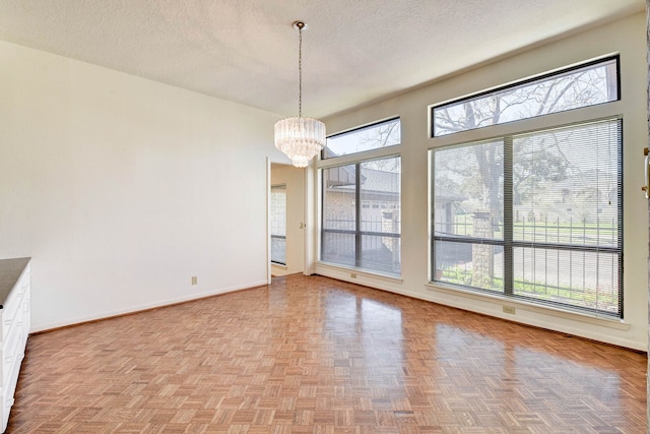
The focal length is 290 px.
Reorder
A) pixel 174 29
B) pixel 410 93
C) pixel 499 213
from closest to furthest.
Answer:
pixel 174 29, pixel 499 213, pixel 410 93

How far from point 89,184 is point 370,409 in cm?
393

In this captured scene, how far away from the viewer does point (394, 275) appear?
4773mm

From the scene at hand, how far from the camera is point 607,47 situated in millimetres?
2822

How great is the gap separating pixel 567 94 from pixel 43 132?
19.0 feet

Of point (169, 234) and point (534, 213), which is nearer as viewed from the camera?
point (534, 213)

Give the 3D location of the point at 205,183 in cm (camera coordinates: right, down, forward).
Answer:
(-187, -52, 454)

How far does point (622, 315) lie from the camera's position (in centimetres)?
281

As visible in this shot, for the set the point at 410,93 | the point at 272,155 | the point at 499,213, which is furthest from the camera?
the point at 272,155

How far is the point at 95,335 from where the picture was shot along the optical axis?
3.15 m

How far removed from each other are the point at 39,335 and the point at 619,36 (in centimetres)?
665

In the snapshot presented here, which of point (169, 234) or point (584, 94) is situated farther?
point (169, 234)

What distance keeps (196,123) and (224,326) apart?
9.86 feet

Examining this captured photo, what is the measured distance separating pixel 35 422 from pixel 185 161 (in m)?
3.28

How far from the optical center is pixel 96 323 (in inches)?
138

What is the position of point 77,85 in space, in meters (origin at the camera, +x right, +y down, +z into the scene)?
(-2.95, -1.56, 3.46)

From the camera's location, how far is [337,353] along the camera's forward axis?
2729 mm

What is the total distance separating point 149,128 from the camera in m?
3.99

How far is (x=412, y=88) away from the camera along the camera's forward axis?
4.32 metres

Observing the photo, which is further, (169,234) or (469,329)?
(169,234)

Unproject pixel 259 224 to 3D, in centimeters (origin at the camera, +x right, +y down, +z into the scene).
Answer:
(-118, 13, 521)

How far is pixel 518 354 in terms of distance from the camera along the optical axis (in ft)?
8.81

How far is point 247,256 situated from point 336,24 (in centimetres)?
371
